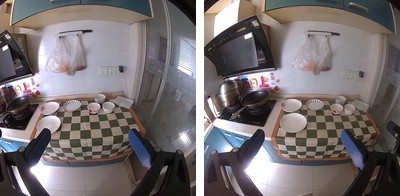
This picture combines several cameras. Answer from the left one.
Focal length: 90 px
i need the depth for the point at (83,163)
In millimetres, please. 832 mm, roughly.
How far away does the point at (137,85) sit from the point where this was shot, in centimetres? Its depth is about 86.3 cm.
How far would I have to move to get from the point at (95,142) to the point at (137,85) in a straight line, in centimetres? Around 65.2 cm, point to point.
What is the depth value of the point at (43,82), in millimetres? Roughly 851 mm from the viewpoint.
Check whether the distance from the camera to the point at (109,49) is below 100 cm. yes
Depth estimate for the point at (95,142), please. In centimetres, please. About 56.9 cm from the camera.
